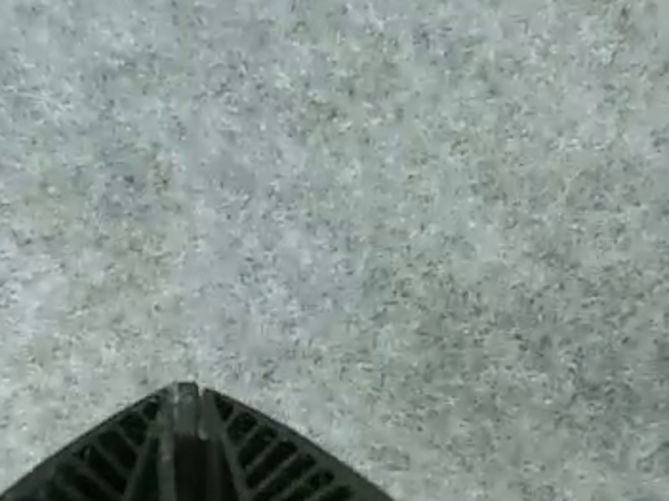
Depth of pixel (x=145, y=115) from the viewer, in centimeters? Format: JSON
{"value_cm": 17.9}
How far off is pixel (x=427, y=202) from whoever took this picture, in centimeters? Format: JSON
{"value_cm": 18.6}
From pixel (x=145, y=115), how far is pixel (x=416, y=214), in centimeters? Format: JSON
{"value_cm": 6.1}
Find the distance between pixel (x=382, y=376) and the camera. Use centimeters. Format: JSON
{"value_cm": 19.2}
From the camera, how far is pixel (x=416, y=214), in centimeters? Format: JSON
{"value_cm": 18.6}
